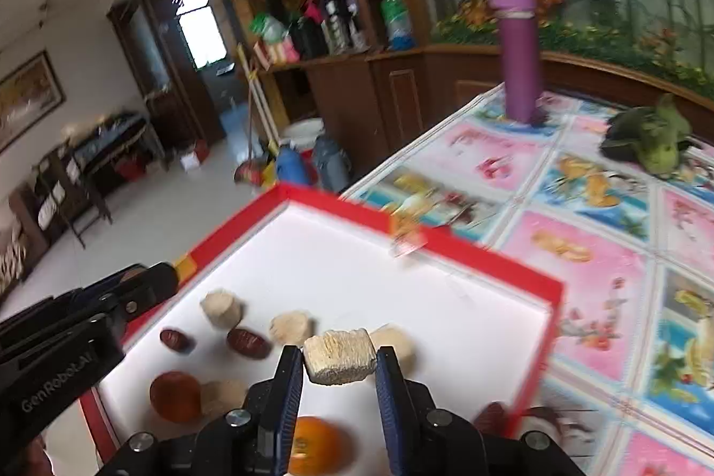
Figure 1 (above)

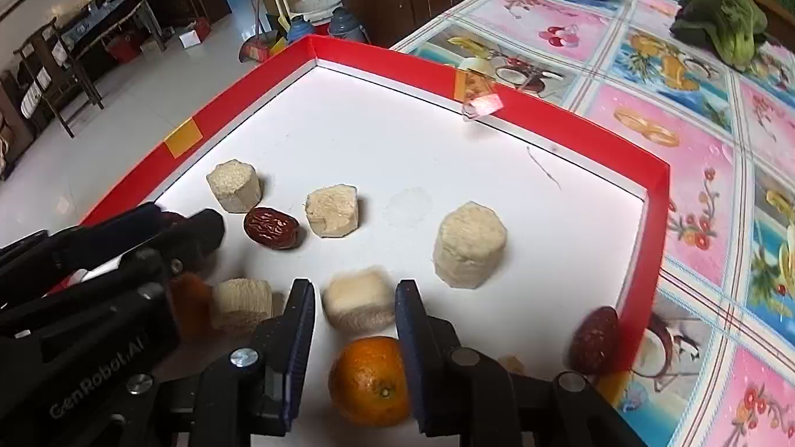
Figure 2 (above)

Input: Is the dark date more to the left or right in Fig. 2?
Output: left
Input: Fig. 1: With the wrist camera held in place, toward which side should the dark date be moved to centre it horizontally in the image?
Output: left
